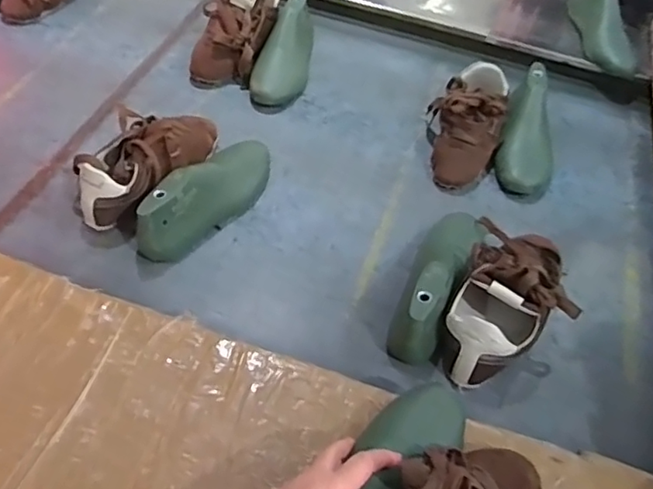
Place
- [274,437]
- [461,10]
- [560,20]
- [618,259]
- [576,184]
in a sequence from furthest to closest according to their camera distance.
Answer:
[461,10] > [560,20] > [576,184] > [618,259] > [274,437]

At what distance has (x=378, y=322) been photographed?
728 mm

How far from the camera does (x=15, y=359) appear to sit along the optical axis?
0.594 metres

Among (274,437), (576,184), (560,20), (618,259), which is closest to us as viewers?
(274,437)

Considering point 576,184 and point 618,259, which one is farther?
point 576,184

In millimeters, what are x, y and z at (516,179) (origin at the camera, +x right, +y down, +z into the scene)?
(282, -96, 897)

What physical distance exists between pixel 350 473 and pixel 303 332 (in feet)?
0.898

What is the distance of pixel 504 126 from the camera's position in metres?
0.962

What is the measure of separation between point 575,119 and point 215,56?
63.6 cm

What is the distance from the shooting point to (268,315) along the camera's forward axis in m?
0.733

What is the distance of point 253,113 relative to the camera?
0.964 meters

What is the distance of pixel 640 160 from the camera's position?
1009 millimetres

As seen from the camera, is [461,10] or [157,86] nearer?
[157,86]

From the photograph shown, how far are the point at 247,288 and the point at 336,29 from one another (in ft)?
1.946

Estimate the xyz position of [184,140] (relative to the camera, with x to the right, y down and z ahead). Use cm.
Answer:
(-20.0, -14.5, 82.5)

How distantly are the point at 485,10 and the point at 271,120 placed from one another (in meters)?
0.840

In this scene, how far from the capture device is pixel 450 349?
68.6 centimetres

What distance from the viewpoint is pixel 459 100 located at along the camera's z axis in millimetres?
891

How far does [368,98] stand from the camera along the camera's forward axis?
38.75 inches

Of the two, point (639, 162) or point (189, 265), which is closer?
point (189, 265)

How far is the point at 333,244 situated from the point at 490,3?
1.017m

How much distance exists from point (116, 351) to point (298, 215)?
32.6 centimetres

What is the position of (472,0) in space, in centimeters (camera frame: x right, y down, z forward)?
(37.4, -62.6, 156.3)
